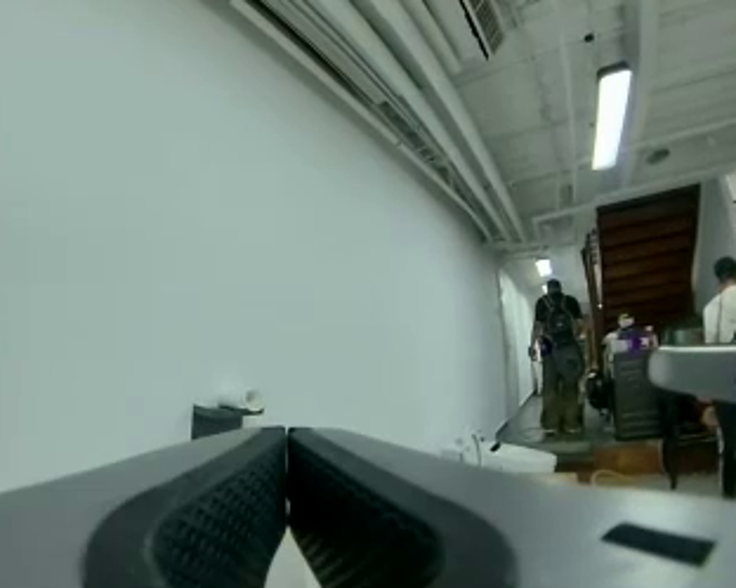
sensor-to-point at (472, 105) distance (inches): 98
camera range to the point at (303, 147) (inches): 57
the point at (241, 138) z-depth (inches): 44
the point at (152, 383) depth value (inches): 29
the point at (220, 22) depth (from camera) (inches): 42
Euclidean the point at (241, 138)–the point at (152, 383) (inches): 34
